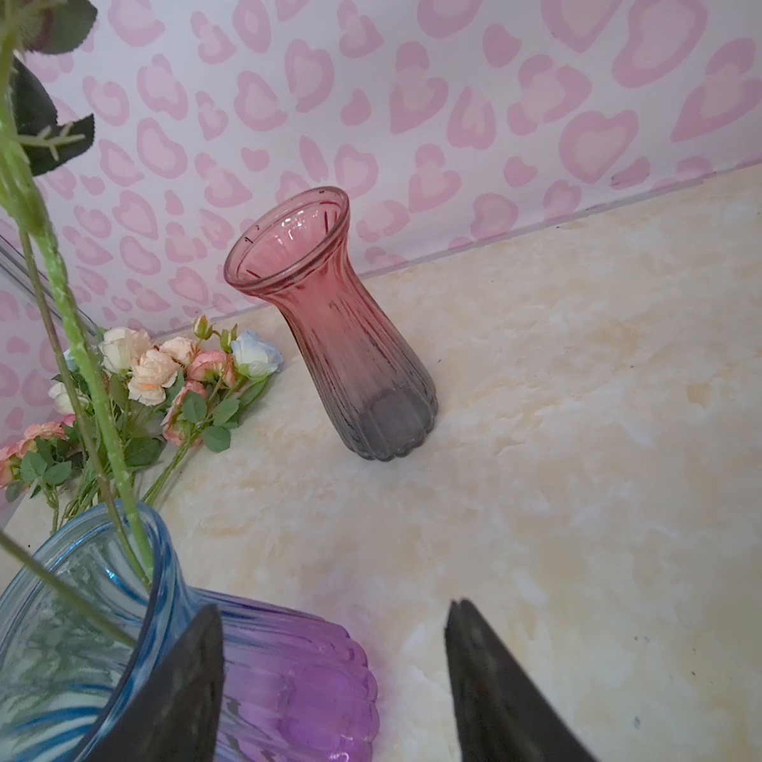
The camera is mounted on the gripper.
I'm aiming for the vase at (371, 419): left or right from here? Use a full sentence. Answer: With respect to the fingers, the vase at (371, 419) is located on the right.
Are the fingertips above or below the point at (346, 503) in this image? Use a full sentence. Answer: The fingertips appear below the point at (346, 503) in the image.
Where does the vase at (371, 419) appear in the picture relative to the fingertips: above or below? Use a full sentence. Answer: In the picture, the vase at (371, 419) is above the fingertips.
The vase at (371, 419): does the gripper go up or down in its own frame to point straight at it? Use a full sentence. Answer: To aim directly at the vase at (371, 419), the end effector must shift, in its own frame, down.
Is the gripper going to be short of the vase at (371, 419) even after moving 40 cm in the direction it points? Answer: no
